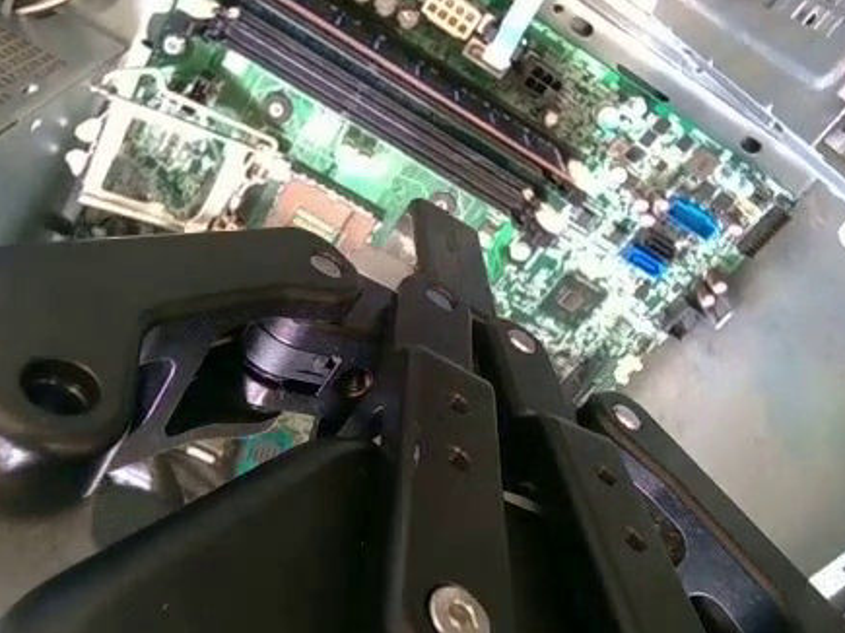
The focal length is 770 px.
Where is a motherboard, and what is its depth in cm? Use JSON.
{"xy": [317, 92], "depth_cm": 28.4}
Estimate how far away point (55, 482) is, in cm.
6.7
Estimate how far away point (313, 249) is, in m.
0.121
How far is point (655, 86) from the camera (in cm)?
29.4
